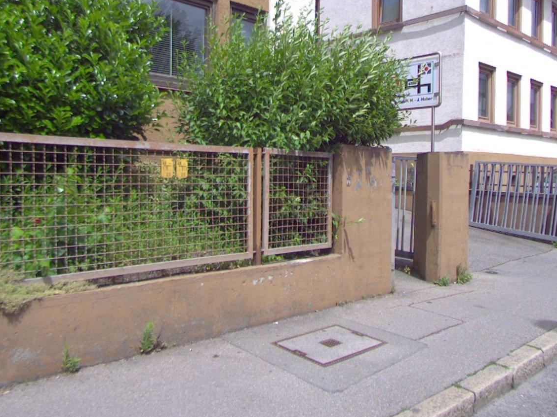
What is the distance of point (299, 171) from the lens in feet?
16.1

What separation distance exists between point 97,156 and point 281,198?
1776 millimetres

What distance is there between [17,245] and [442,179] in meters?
4.90

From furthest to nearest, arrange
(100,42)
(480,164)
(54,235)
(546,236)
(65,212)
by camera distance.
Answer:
1. (480,164)
2. (546,236)
3. (100,42)
4. (65,212)
5. (54,235)

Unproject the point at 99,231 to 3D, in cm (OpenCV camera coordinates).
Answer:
(-137, 17, 372)

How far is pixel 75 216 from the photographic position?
13.4 feet

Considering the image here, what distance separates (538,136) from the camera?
1627 centimetres

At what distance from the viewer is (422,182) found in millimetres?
6856

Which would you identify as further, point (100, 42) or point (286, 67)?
point (286, 67)

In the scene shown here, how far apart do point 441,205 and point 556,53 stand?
1418 centimetres

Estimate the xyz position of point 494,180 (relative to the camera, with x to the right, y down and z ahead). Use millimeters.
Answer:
(6065, -791, 14029)

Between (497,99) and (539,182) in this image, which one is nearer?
(539,182)

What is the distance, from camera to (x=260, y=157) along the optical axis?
462 cm

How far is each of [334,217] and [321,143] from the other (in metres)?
0.86

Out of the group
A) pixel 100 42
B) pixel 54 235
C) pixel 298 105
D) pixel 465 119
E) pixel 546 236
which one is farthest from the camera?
pixel 465 119

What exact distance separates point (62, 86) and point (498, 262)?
7153mm

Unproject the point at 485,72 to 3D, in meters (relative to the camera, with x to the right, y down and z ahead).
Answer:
(5.94, -3.78, 14.10)

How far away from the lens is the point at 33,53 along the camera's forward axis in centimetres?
410

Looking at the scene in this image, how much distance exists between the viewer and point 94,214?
12.7ft

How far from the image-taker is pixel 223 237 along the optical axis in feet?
16.6

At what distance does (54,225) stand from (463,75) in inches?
474

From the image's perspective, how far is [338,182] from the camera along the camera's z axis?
199 inches

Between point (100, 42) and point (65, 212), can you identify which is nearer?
point (65, 212)
